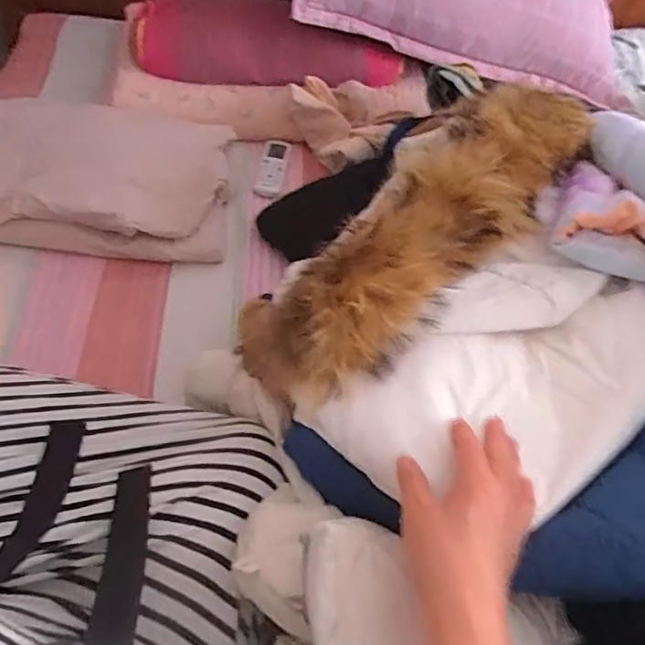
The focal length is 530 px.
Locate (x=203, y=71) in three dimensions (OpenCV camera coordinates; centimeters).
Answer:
(-24.3, -51.1, 105.6)

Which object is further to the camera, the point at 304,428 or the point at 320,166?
the point at 320,166

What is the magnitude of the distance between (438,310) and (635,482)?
209mm

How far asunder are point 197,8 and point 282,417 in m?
0.78

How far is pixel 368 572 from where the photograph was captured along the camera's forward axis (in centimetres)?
38.6

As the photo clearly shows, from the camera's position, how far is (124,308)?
0.76 meters

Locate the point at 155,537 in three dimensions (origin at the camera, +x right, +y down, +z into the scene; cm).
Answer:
(-13.9, 17.9, 45.4)

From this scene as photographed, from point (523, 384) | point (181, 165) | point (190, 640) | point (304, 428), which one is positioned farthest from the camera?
point (181, 165)

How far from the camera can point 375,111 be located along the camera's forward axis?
1.00m

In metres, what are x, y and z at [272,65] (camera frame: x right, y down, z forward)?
(-0.101, -0.524, 1.054)

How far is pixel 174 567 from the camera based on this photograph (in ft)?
1.48

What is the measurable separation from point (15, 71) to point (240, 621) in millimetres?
1226

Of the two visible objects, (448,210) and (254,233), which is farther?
(254,233)

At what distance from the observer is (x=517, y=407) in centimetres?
46.2

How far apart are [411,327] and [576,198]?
0.25m

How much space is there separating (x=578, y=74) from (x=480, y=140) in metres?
0.54

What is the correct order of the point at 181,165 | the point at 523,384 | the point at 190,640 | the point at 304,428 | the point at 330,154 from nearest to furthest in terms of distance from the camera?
the point at 190,640
the point at 523,384
the point at 304,428
the point at 181,165
the point at 330,154

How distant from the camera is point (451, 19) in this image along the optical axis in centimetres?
95.2

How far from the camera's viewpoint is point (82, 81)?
3.695ft

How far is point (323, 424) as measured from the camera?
1.591 feet

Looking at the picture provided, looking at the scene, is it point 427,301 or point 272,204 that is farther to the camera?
point 272,204

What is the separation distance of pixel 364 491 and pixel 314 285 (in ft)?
0.64

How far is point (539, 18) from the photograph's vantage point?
942 millimetres
